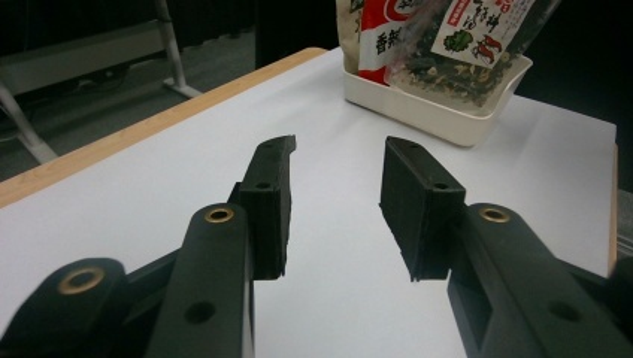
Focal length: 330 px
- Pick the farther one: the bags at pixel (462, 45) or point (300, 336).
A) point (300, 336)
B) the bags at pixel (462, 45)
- B
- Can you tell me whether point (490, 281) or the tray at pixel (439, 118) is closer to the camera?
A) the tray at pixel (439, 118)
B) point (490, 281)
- B
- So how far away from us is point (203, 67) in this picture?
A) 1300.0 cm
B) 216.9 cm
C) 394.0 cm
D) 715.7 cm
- B
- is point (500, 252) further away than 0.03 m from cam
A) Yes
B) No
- A
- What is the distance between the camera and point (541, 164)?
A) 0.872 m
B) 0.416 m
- B
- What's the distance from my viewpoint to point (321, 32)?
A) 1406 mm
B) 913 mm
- A
